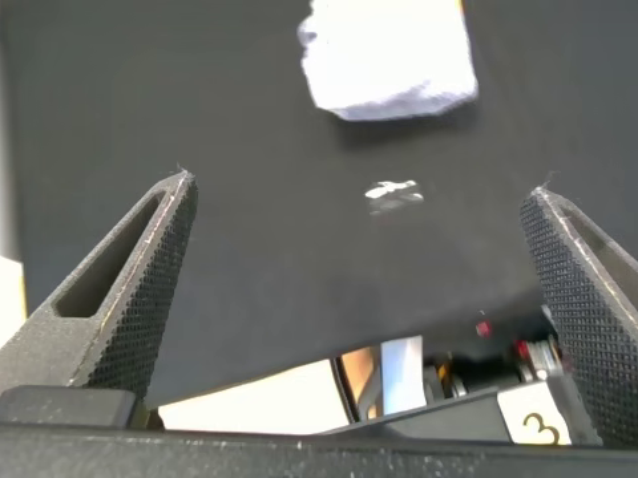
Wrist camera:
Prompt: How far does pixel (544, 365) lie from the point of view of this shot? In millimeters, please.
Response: Roughly 446 mm

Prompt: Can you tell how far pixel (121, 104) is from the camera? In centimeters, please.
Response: Roughly 54.7 cm

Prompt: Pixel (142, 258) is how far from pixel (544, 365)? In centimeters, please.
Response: Roughly 46.5 cm

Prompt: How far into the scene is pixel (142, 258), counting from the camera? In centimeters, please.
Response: Roughly 9.3 cm

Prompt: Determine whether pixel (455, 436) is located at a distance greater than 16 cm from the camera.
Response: Yep

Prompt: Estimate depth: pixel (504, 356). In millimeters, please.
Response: Roughly 459 mm

